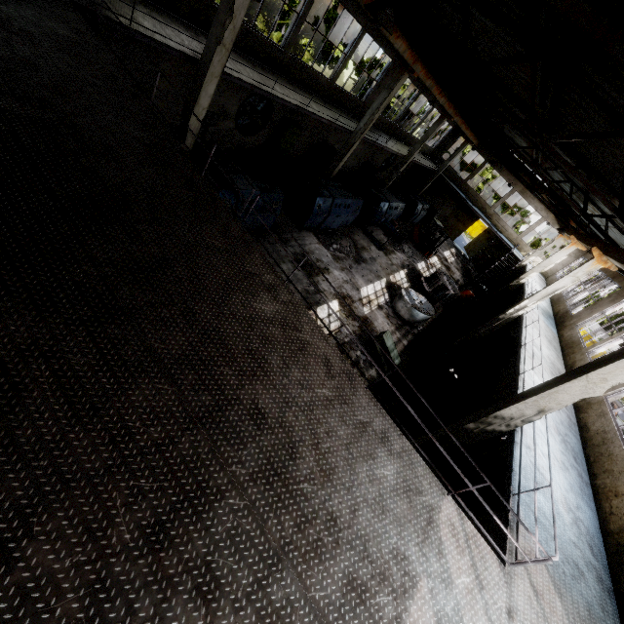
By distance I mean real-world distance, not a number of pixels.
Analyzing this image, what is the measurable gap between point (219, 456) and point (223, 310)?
5.84ft

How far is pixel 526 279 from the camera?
2189 cm

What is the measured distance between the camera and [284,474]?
321cm

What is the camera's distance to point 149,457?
2602 mm

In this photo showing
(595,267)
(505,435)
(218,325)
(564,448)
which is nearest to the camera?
(218,325)

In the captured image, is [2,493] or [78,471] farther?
[78,471]

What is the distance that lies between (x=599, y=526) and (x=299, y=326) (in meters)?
7.90

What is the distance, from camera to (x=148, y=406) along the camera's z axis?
283cm

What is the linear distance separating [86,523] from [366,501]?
271 centimetres

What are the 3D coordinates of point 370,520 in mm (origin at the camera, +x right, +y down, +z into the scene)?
(648, 2323, 3482)

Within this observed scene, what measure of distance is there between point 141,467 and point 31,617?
0.92 meters

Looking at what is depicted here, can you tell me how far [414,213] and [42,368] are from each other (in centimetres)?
2960

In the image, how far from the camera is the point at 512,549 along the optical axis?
4.59 metres

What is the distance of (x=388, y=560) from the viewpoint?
10.9 ft

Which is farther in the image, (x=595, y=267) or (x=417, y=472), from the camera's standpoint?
(x=595, y=267)

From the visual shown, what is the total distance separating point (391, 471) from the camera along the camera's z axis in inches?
161

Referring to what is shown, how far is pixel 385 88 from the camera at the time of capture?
1570 cm

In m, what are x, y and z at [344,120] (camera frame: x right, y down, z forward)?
(1.84, -10.79, 17.58)

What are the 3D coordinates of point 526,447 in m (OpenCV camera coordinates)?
(4.73, 2.97, 6.86)

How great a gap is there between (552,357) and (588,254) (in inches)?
886

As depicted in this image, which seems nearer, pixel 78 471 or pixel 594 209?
pixel 78 471

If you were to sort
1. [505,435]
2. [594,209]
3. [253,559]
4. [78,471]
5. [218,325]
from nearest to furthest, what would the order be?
[78,471] < [253,559] < [218,325] < [505,435] < [594,209]

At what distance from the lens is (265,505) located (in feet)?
9.58
